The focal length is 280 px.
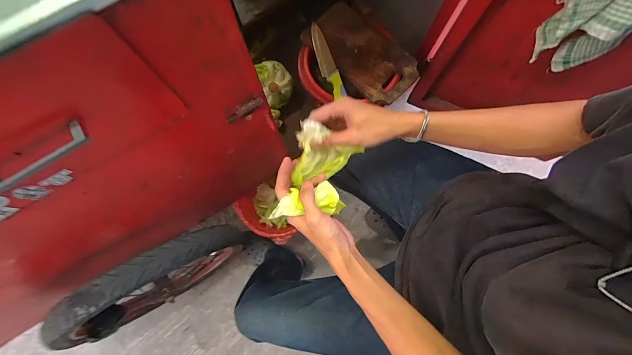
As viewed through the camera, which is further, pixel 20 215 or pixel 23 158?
pixel 20 215

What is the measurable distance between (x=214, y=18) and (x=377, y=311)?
38.8 centimetres

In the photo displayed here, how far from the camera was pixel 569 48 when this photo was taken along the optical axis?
478 millimetres

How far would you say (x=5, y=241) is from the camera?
0.406m

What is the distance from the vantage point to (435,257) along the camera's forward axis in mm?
459

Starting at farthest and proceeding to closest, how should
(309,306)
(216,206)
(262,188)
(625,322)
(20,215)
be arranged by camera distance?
(262,188)
(216,206)
(309,306)
(20,215)
(625,322)

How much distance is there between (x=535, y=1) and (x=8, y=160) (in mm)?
785

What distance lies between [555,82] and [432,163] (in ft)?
1.169

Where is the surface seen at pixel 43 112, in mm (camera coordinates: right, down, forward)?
(-271, -65, 280)

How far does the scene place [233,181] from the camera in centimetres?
71.3

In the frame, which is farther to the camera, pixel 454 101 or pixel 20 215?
pixel 454 101

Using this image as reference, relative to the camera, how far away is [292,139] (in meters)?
0.896

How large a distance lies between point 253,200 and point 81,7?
0.800m

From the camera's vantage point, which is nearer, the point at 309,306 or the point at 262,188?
the point at 309,306

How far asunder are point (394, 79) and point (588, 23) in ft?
1.082

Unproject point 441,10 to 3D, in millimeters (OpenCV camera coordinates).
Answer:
(280, -374, 635)

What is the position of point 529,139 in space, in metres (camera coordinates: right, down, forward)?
(0.296, -0.053, 0.395)

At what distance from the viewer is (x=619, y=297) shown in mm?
206

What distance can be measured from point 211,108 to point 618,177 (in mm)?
449

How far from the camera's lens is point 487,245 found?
38.5 cm

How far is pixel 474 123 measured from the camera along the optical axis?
1.313ft

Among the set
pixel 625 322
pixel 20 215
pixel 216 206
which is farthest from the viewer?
pixel 216 206

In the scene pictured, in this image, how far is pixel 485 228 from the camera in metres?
0.415
